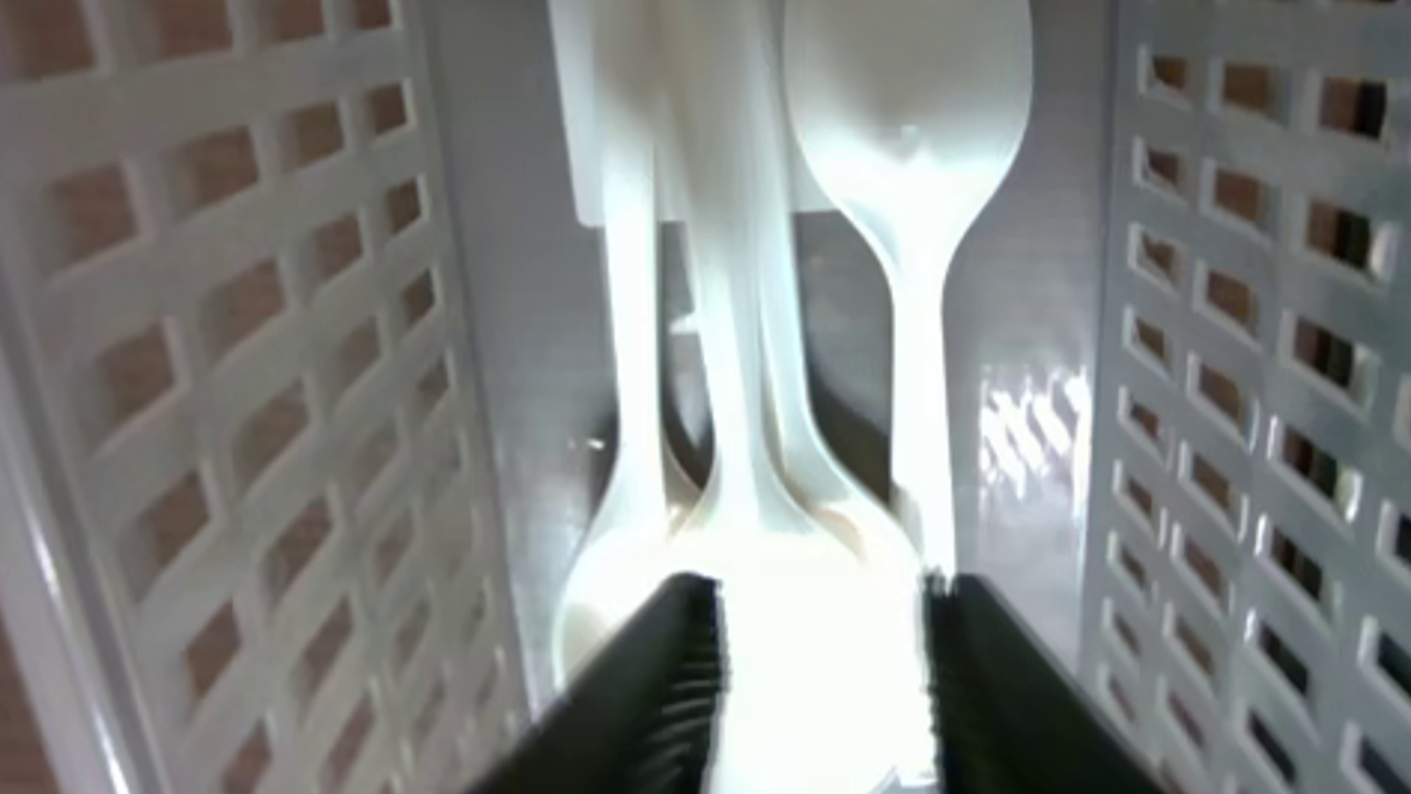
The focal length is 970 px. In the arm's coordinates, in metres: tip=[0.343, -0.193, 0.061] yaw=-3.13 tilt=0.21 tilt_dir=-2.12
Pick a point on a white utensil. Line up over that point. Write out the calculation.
White utensil: at (908, 10)
Going straight down, the gripper lands at: (763, 385)
Offset right in the picture ≈ 0.022 m
Offset up in the picture ≈ 0.058 m
Picture right, in the arm's axes = (cos(yaw), sin(yaw)) = (cos(-3.13), sin(-3.13)) = (-1.000, -0.012)
Picture up, in the arm's axes = (-sin(yaw), cos(yaw)) = (0.012, -1.000)
Move = offset right · picture right + offset up · picture up = 0.022 · (-1.000, -0.012) + 0.058 · (0.012, -1.000) = (-0.021, -0.058) m
Target = tip + move = (0.343, -0.193) + (-0.021, -0.058) = (0.322, -0.251) m
Length of the move = √((-0.021)² + (-0.058)²) = 0.062 m
Lined up before moving (within 0.02 m)? 0.062 ≥ 0.02, so no
